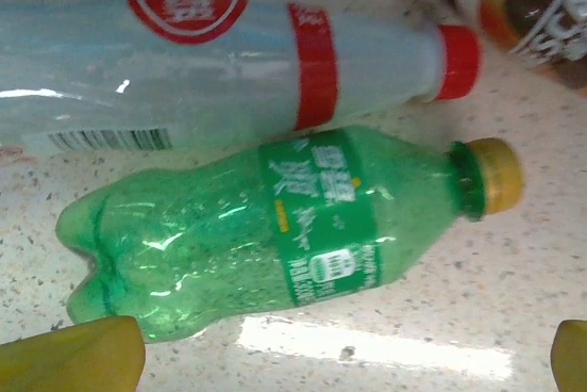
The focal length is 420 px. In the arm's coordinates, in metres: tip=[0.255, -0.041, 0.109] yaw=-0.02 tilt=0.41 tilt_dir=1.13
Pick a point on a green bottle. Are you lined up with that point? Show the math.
Green bottle: at (287, 233)
Spot straight below the gripper: (321, 279)
Error right in the picture: about -0.011 m
Error up in the picture: about 0.017 m
Picture right, in the arm's axes = (cos(yaw), sin(yaw)) = (cos(-0.02), sin(-0.02)) = (1.000, -0.020)
Picture up, in the arm's axes = (-sin(yaw), cos(yaw)) = (0.020, 1.000)
Move = error right * picture right + error up * picture up = -0.011 * (1.000, -0.020) + 0.017 * (0.020, 1.000) = (-0.011, 0.017) m
New position = tip + move = (0.255, -0.041) + (-0.011, 0.017) = (0.244, -0.024) m
Length of the move = sqrt((-0.011)^2 + 0.017^2) = 0.02025 m
Lined up (within 0.02 m)? 0.02025 >= 0.02, so no
